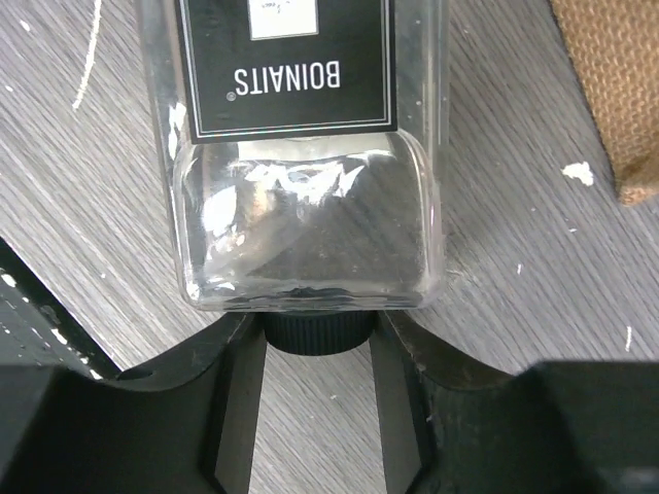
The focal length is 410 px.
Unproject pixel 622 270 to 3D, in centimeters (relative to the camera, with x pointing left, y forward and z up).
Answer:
(-10.5, 14.0, -0.6)

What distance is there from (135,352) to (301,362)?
71mm

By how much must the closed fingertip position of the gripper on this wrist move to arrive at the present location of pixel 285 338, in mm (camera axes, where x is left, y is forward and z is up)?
(9, -31, -8)

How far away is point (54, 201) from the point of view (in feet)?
0.52

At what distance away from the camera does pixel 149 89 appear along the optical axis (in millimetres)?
100

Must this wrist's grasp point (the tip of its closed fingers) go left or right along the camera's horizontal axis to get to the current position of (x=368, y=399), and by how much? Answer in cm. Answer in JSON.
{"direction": "right", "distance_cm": 2.0}

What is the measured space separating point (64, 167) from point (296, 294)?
0.370 ft

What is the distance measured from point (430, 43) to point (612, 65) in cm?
6.4

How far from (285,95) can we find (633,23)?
3.67 inches

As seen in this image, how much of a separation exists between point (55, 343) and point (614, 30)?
230mm

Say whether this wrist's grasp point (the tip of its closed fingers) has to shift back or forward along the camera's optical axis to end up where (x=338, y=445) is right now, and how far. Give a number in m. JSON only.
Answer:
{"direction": "forward", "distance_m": 0.022}

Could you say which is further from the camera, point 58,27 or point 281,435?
point 281,435

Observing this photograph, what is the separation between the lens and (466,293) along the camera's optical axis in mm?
149

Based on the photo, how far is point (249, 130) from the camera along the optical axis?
9.6 centimetres

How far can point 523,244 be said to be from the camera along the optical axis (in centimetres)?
14.2

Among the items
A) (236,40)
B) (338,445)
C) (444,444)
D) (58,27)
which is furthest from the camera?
(338,445)

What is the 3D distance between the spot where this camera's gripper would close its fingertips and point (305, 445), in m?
0.07

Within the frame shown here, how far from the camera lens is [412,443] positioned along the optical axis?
0.217 ft

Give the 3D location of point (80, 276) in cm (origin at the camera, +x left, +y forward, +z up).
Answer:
(10.0, 16.4, -1.0)

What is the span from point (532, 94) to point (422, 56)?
60mm

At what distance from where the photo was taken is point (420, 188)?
0.10 metres

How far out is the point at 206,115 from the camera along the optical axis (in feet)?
0.32

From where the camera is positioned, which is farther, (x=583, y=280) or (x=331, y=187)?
(x=583, y=280)

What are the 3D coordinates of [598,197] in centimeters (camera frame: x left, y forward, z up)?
(-9.3, 13.5, 1.8)

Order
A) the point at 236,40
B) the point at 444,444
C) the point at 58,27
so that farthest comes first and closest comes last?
the point at 58,27 → the point at 236,40 → the point at 444,444

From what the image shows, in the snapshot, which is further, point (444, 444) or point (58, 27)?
point (58, 27)

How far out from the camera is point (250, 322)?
11.1 cm
